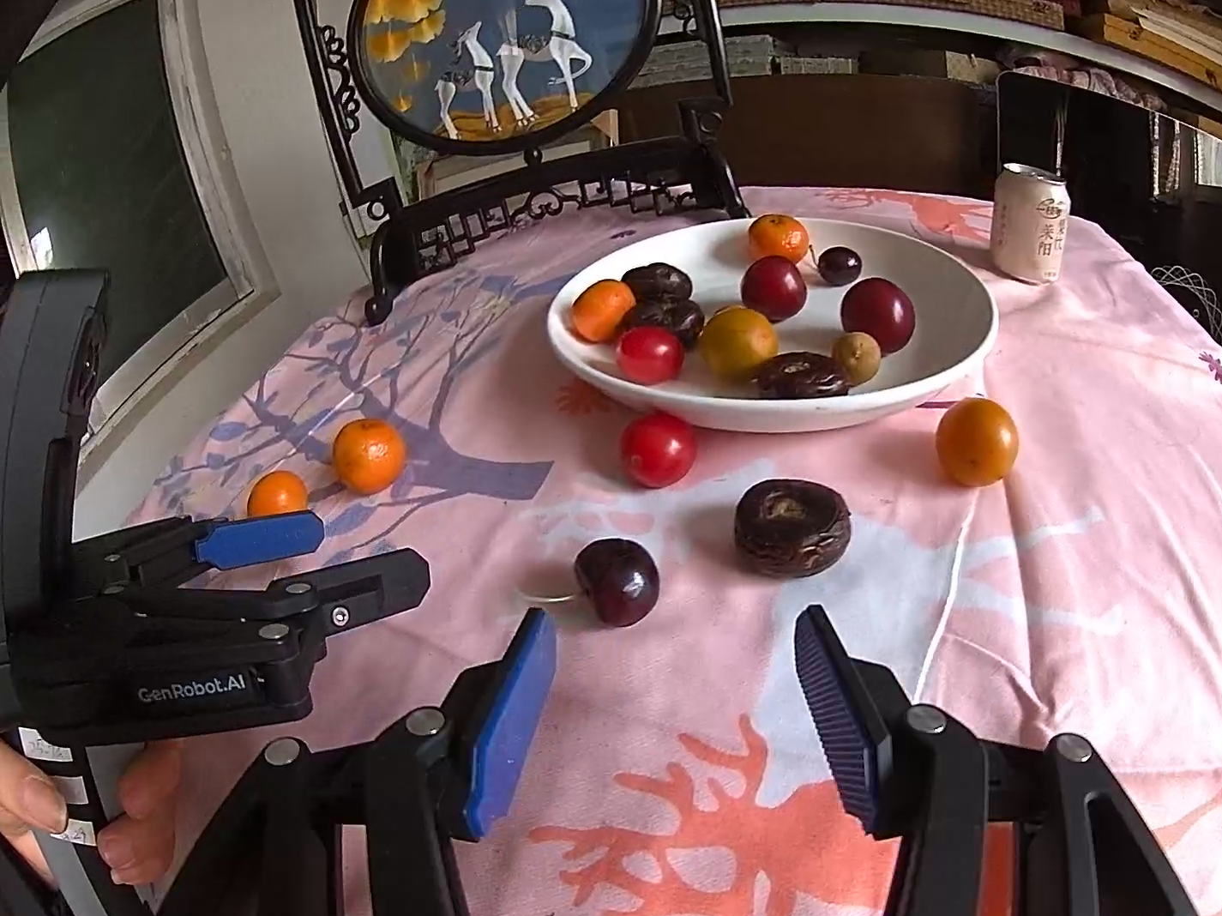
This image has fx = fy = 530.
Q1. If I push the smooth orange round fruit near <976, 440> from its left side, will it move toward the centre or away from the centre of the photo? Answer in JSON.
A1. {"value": "away from the centre"}

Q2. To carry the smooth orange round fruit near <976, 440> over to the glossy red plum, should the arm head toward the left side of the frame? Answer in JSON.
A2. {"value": "yes"}

